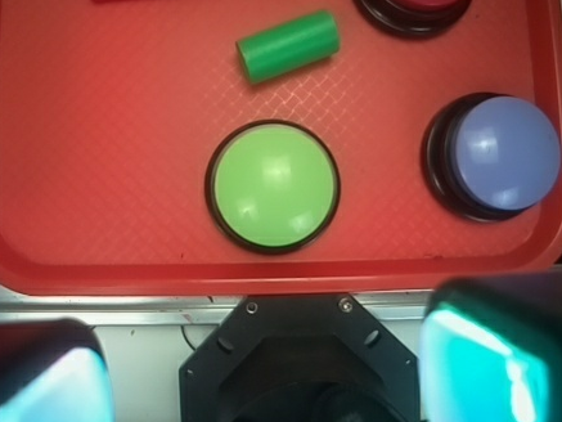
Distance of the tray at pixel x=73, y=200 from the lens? 0.28 m
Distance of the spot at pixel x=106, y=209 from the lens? 0.28 m
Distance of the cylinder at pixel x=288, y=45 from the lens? 0.26 m
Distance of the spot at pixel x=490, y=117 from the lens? 0.26 m
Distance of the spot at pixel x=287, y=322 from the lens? 0.27 m
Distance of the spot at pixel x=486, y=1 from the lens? 0.29 m
